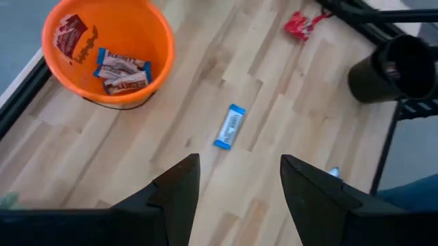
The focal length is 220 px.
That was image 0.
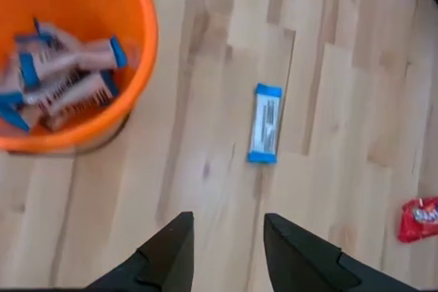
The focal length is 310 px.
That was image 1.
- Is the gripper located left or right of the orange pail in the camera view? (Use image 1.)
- right
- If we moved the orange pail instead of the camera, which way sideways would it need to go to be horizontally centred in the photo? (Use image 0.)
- right
